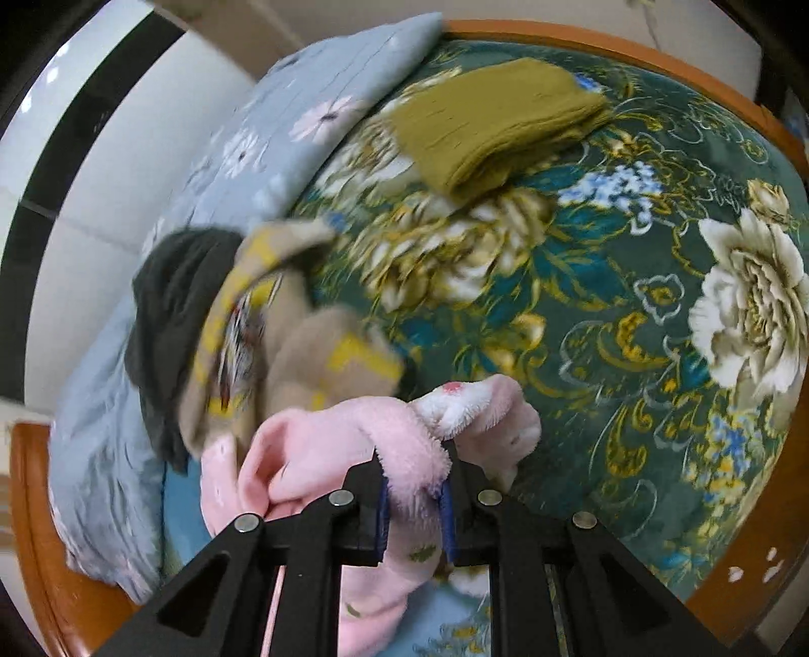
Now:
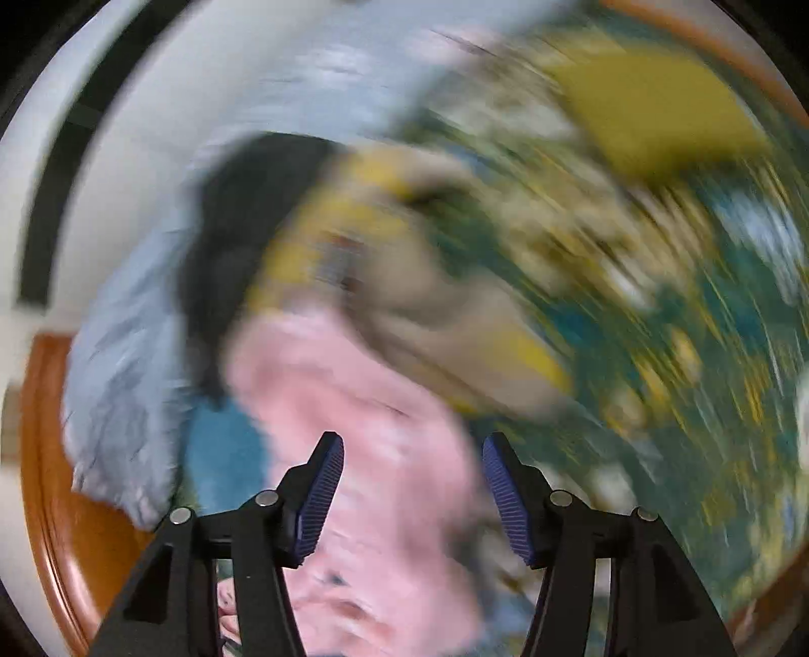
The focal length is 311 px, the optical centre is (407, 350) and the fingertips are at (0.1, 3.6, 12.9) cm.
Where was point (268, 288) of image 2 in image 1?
[200, 361]
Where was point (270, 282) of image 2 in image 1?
[201, 355]
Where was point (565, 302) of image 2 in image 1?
[407, 313]
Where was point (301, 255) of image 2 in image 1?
[220, 325]
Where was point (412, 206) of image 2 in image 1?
[292, 269]
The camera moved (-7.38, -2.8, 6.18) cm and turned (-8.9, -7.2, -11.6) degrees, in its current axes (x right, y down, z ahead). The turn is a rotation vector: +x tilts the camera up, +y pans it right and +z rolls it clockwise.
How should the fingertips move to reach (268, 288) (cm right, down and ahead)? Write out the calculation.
In image 1: (200, 361)
Lens distortion: too large to triangulate
Depth ~ 31.9 cm
Right of the camera ~ -15.7 cm
Down from the camera ~ -7.0 cm
Offset = (right, down, depth) - fingertips = (-15.7, -7.0, 31.9) - (0.1, 3.6, 12.9) = (-15.8, -10.6, 19.0) cm
Is that point where the fingertips would close? no
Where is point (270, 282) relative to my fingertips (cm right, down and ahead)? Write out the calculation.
In image 1: (201, 355)
Lens distortion: too large to triangulate
Depth ~ 31.6 cm
Right of the camera ~ -15.2 cm
Down from the camera ~ -7.6 cm
Offset = (right, down, depth) - fingertips = (-15.2, -7.6, 31.6) - (0.1, 3.6, 12.9) = (-15.3, -11.2, 18.7) cm
Is that point where the fingertips would close? no
